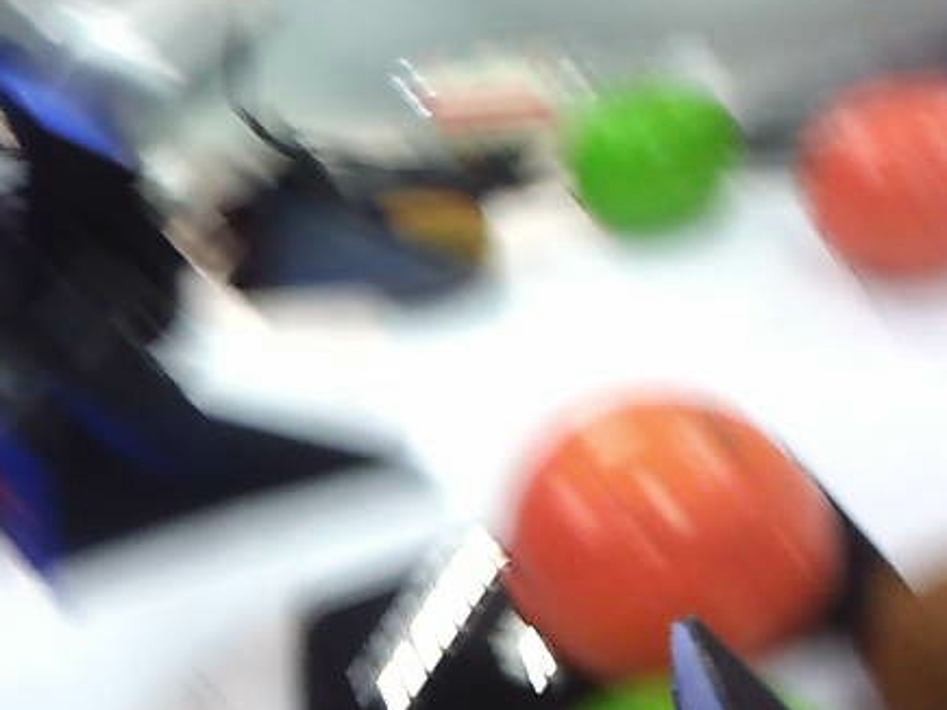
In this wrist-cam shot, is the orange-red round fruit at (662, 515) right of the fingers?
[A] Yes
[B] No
A
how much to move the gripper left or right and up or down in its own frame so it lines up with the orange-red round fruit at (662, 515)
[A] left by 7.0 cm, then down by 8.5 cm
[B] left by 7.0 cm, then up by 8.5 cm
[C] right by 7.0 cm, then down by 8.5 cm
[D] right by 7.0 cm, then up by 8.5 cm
C
